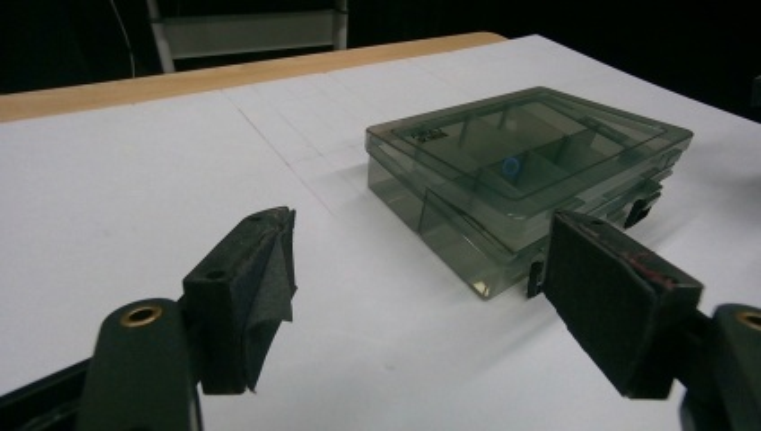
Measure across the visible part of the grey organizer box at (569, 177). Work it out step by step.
Real span ≈ 20.3 cm
Endpoints: (402, 218), (683, 151)
Span in the image = √((683 − 402)² + (218 − 151)²) = 289 px
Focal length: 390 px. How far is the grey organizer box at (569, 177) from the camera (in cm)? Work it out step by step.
Distance = focal length × real span / span in the image = 390 × 20.3 / 289 = 27.4 cm
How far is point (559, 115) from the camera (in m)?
0.337
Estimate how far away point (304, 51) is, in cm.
170.6
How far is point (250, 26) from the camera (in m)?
1.544
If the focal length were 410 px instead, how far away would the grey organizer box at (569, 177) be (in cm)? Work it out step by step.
Distance = focal length × real span / span in the image = 410 × 20.3 / 289 = 28.8 cm
